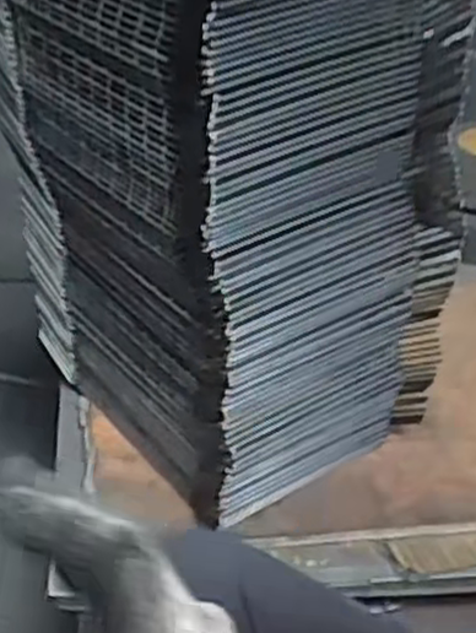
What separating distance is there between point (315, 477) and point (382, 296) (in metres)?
0.167

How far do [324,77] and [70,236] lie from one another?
0.244 metres

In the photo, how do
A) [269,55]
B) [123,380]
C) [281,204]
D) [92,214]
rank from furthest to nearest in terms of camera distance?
[123,380] → [92,214] → [281,204] → [269,55]

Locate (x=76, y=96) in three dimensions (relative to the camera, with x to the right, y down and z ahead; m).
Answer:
(-0.108, -0.145, 0.628)

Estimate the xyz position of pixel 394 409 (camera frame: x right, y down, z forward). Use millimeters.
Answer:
(134, 80, 788)

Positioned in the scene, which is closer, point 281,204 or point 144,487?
point 281,204

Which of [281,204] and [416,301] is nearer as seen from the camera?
[281,204]

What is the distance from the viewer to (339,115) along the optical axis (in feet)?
2.049

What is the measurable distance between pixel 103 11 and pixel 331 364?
295 mm

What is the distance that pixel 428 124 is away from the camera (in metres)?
0.665

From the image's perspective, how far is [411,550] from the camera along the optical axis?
72.2 centimetres

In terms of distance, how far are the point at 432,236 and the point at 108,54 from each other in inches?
11.55

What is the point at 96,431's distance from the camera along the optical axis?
0.806 m

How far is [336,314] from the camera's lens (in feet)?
2.213

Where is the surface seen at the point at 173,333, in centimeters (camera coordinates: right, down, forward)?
(-4.6, 1.2, 66.0)

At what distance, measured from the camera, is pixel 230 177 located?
1.874 feet

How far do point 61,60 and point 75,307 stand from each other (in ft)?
0.738

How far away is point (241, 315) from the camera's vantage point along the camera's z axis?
61.2cm

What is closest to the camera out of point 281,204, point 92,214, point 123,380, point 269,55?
point 269,55

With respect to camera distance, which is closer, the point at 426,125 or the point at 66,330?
the point at 426,125

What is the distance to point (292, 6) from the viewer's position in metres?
0.547

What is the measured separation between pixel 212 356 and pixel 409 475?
0.254m

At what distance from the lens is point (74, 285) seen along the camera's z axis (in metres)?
0.770
